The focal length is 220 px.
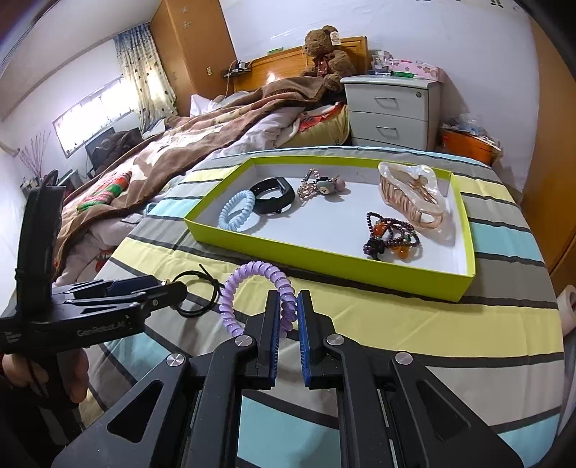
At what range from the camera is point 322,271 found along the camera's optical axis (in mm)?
175

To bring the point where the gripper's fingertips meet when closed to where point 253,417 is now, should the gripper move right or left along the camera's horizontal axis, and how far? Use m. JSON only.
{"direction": "left", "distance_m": 0.023}

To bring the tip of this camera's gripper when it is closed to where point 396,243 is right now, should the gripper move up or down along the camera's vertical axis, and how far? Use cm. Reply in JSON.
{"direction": "up", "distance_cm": 3.5}

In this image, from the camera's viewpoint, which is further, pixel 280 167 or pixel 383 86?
pixel 383 86

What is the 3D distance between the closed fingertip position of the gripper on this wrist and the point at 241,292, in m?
0.07

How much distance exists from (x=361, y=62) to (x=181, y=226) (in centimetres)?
134.2

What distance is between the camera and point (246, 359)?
72mm

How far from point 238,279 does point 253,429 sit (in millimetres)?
102

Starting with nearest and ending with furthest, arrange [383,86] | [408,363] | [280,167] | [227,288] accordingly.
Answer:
1. [408,363]
2. [227,288]
3. [280,167]
4. [383,86]

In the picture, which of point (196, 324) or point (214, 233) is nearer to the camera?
point (196, 324)

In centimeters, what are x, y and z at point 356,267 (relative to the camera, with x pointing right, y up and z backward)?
(5.0, -1.8, -15.1)

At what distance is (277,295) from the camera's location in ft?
0.37

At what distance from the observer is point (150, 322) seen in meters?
0.18

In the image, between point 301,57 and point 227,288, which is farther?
point 301,57

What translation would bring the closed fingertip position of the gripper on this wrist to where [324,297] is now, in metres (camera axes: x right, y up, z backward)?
(0.028, -0.006, -0.036)

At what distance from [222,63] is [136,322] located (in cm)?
245.0

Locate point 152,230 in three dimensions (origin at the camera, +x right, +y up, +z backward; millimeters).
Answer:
(-207, 17, -299)

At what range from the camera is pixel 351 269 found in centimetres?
15.6

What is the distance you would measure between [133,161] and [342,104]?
136.0cm

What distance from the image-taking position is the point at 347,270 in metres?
0.16

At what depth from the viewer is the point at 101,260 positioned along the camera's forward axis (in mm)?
505

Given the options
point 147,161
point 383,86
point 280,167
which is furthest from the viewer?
point 147,161

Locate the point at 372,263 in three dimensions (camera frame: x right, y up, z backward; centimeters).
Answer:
(5.8, -1.5, -14.1)

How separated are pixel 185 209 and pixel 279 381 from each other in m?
0.28

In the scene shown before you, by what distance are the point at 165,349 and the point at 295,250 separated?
0.14m

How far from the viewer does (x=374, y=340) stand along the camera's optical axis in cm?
13.2

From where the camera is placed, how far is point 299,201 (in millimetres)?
257
